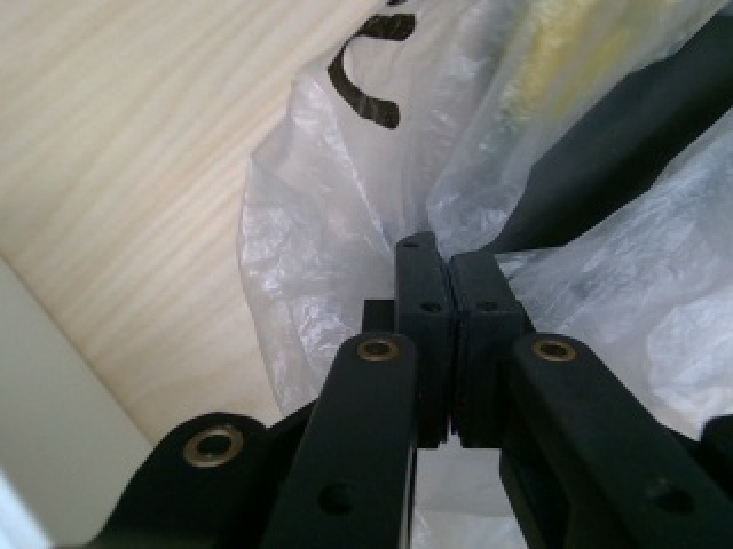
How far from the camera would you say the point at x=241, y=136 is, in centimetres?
20.3 centimetres
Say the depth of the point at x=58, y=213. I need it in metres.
0.204 metres
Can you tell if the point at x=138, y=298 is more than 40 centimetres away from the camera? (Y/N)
N
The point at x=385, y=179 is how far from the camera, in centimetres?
15.0 centimetres
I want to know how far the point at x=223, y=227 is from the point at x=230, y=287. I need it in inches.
0.9 inches
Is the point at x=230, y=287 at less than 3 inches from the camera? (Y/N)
N
